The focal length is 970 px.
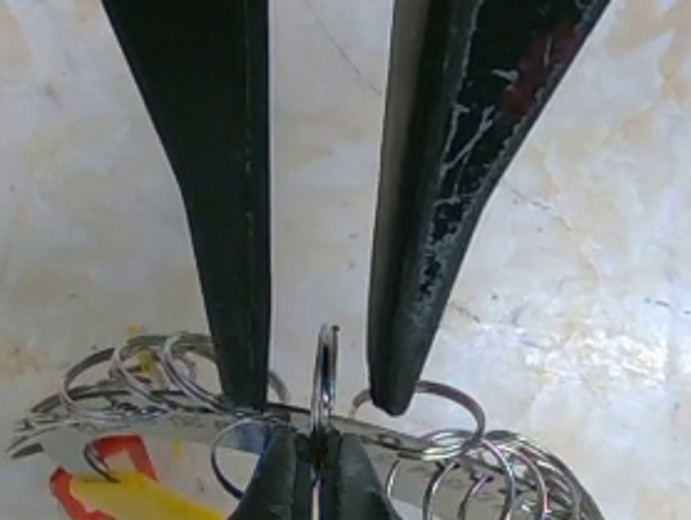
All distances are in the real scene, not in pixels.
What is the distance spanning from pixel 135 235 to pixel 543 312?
118 millimetres

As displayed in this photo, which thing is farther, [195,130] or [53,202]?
[53,202]

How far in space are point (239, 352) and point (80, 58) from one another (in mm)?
197

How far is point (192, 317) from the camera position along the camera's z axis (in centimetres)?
27.0

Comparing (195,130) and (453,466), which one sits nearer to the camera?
(195,130)

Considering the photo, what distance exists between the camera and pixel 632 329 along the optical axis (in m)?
0.274

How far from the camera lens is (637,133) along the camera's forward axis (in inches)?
11.68

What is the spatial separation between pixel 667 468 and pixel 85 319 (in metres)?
0.164

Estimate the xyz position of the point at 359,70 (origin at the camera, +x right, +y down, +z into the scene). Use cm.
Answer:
(0.4, -5.7, 30.0)

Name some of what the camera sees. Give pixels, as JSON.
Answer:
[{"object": "keyring", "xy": [503, 508]}, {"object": "yellow tag", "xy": [150, 503]}]

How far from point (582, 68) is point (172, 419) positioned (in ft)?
0.642

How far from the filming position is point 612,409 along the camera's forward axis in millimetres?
265

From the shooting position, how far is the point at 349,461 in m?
0.129

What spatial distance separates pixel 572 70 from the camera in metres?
0.303

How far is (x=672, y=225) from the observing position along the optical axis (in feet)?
0.939

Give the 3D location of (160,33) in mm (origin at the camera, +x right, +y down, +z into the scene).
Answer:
(-17, -21, 91)

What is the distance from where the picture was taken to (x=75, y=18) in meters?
0.303

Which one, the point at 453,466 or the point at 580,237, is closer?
the point at 453,466
